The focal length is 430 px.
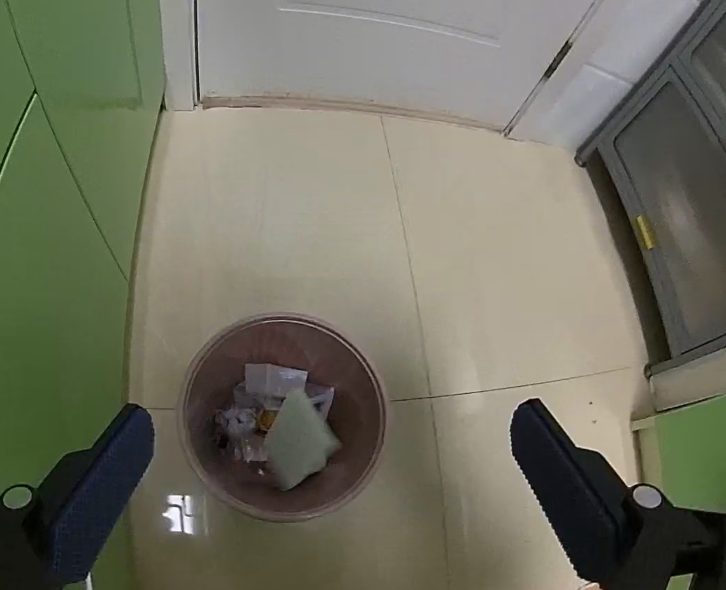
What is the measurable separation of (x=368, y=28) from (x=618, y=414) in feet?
2.929

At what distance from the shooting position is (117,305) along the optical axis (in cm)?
46.4

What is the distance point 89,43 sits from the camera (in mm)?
280

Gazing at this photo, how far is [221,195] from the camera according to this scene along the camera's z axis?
682 mm

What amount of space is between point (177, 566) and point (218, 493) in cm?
23.9

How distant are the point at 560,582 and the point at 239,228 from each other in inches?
33.38

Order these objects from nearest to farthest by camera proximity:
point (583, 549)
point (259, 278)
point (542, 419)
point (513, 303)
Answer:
point (583, 549) → point (542, 419) → point (259, 278) → point (513, 303)

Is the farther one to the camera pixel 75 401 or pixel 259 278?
pixel 259 278

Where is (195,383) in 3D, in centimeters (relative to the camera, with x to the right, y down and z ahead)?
(-16.7, 9.0, 40.2)

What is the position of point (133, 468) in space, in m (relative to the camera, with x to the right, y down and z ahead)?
(-0.057, 0.045, 0.091)

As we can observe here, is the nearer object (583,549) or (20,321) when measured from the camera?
(583,549)

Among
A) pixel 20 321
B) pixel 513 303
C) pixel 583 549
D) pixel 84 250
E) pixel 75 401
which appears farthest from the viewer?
pixel 513 303

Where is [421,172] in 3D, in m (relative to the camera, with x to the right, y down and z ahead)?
(0.120, -0.245, 0.832)

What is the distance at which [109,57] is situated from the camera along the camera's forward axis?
34.1 cm

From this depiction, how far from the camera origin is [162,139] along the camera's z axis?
69.2 cm

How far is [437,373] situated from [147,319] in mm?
453

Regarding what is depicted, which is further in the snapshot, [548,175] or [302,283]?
[548,175]

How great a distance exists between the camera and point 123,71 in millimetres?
402

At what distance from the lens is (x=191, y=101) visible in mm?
728

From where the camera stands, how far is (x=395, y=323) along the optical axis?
686mm

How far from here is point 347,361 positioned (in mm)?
457

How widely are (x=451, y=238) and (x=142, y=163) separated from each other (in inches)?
21.84

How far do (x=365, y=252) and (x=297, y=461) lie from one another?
367 mm
